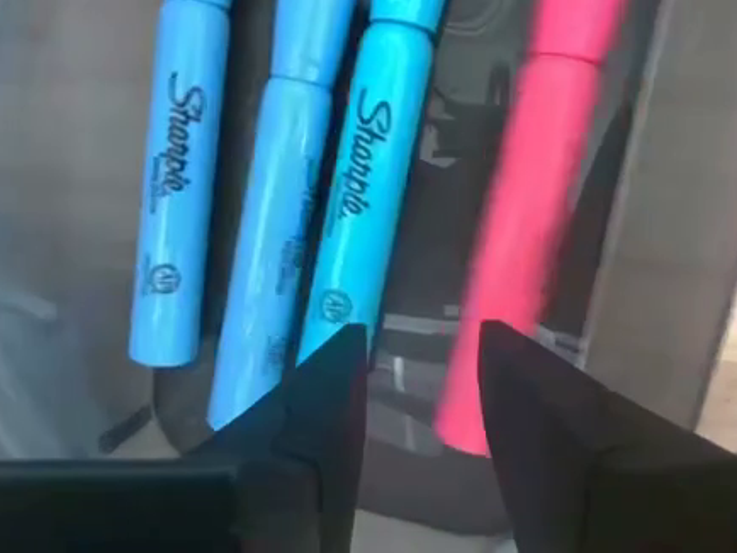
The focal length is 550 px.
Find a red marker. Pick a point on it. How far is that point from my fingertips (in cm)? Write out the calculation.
Where the fingertips would meet: pixel (425, 345), depth ≈ 10.9 cm
Red marker: pixel (547, 145), depth ≈ 11.5 cm
Forward = object depth - fingertip depth = 11.5 - 10.9 = 0.6 cm
Right of the fingertips ≈ 2.6 cm
Down from the fingertips ≈ -4.1 cm
Total distance = √(forward² + right² + down²) = √(0.6² + 2.6² + (-4.1)²) = 4.9 cm
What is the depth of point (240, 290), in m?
0.137
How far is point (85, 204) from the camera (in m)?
0.169
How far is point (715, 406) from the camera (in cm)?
14.3
